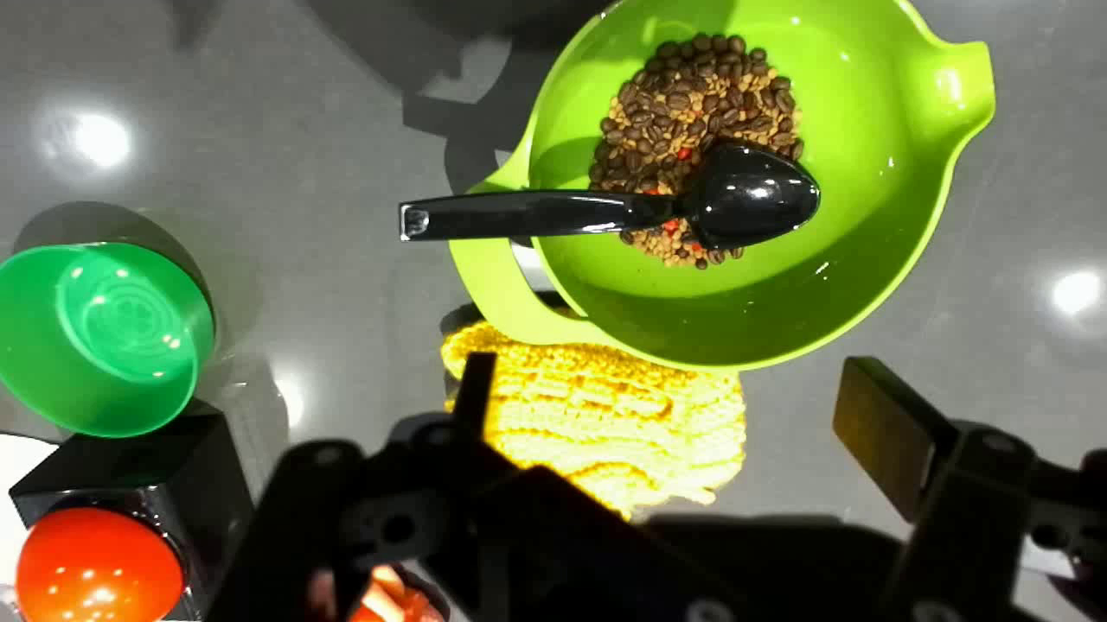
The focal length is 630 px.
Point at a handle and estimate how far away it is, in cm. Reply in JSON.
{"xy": [540, 212], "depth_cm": 28.0}
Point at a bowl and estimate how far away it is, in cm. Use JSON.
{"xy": [105, 312], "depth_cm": 39.8}
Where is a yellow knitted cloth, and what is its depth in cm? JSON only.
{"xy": [632, 424], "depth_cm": 36.6}
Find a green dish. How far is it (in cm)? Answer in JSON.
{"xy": [893, 89], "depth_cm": 31.8}
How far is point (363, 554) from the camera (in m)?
0.109
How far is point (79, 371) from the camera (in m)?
0.404
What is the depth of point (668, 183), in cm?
36.2
